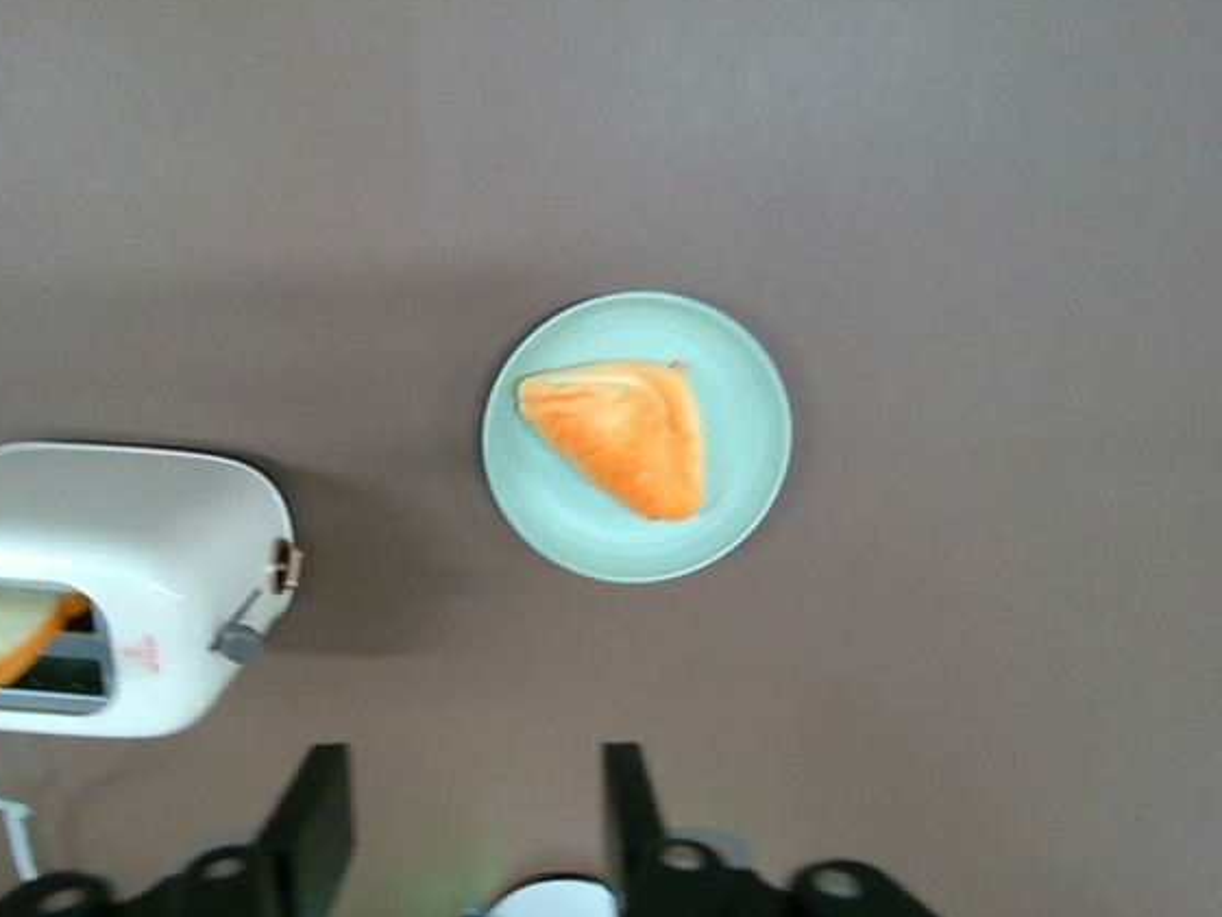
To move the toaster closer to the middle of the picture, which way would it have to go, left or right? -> right
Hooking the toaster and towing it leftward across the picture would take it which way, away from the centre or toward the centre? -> away from the centre
